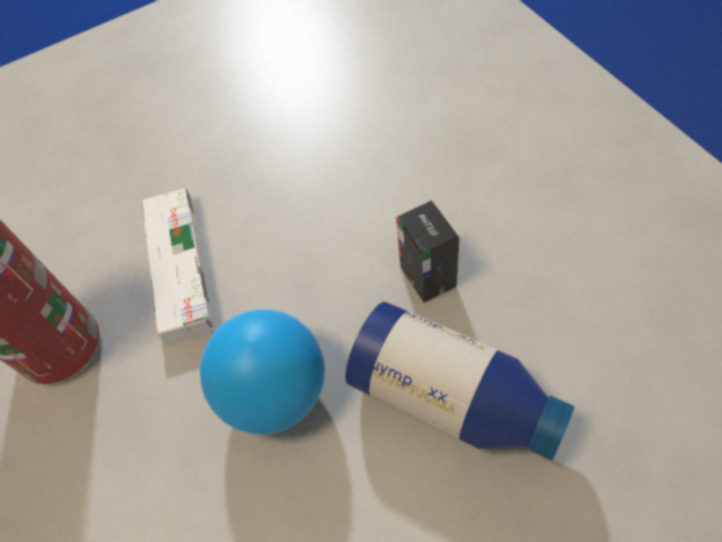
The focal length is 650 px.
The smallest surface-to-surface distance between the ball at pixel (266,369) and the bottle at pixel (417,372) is 1 centimetre.
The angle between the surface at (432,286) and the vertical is 0 degrees.
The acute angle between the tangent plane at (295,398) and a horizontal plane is 66 degrees.
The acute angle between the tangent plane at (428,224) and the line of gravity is 90 degrees.
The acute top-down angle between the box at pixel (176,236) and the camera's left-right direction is 74 degrees.
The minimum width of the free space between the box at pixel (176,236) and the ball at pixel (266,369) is 3 centimetres.
